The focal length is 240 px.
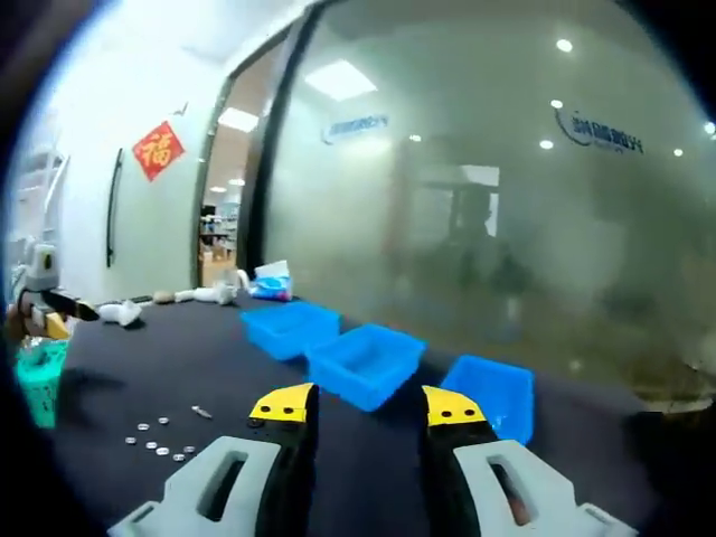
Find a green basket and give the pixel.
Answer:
(40, 382)

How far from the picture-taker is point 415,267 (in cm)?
51.9

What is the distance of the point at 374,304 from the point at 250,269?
545 mm

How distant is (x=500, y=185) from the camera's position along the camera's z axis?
395 millimetres

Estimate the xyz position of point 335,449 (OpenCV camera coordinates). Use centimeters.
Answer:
(-3.6, 17.9, 19.6)

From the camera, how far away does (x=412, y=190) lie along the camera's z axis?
502 mm

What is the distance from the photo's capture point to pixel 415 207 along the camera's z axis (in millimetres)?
503

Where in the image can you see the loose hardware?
(162, 420)

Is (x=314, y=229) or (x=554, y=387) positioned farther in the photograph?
(x=314, y=229)

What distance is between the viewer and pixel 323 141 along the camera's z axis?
0.635 metres

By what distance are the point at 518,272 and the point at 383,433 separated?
371mm

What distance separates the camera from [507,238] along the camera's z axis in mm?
402

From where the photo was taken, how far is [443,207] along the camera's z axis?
1.537ft

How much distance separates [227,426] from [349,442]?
5.41 inches

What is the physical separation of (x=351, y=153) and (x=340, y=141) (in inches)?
2.62

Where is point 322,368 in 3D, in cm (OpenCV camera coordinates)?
(-6.2, 12.2, 29.2)

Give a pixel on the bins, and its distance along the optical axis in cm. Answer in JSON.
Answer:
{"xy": [367, 360], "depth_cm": 39.6}

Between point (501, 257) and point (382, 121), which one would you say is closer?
point (501, 257)

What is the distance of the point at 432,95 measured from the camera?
1.439ft
